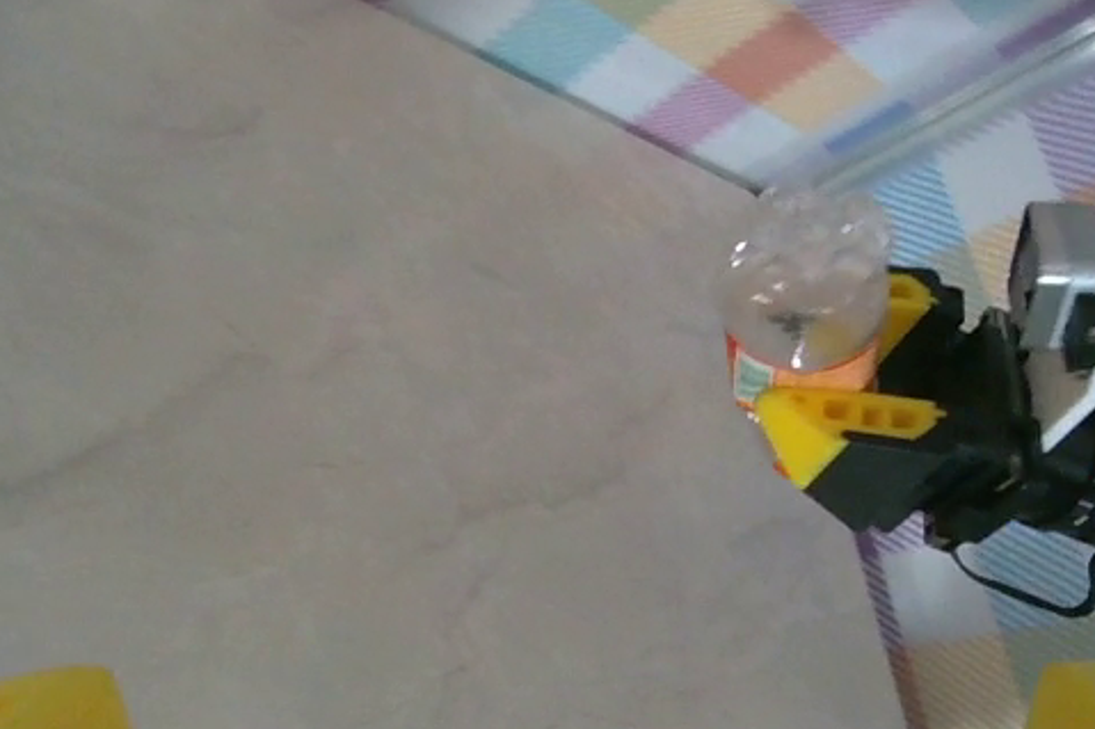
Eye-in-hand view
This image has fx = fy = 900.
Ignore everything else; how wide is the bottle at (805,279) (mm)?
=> 57 mm.
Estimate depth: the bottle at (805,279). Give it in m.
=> 0.302 m.
